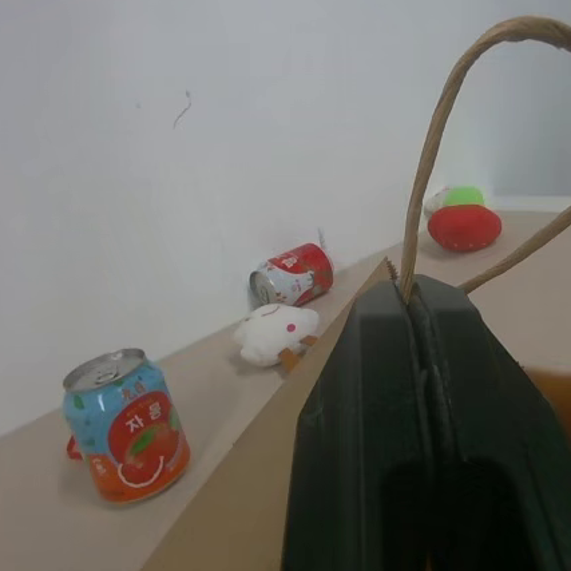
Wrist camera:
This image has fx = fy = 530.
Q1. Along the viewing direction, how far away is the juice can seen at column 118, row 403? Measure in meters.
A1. Looks like 0.330 meters.

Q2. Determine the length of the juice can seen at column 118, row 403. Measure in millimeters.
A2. 100 millimeters.

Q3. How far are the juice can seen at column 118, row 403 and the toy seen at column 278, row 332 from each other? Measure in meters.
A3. It's about 0.182 meters.

